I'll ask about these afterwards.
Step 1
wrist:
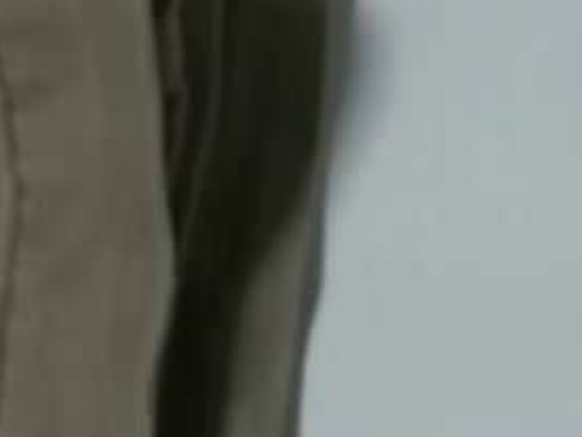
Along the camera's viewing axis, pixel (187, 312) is 17cm out.
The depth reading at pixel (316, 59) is 17cm.
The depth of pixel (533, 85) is 16cm.
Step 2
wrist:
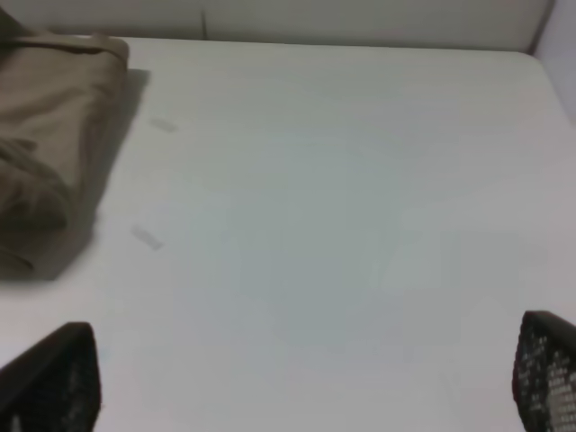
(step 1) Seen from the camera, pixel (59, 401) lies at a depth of 17cm.
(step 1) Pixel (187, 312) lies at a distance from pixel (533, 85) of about 5cm.
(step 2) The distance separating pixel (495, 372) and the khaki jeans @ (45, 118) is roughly 44cm.
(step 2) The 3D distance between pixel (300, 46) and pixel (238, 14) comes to 8cm.
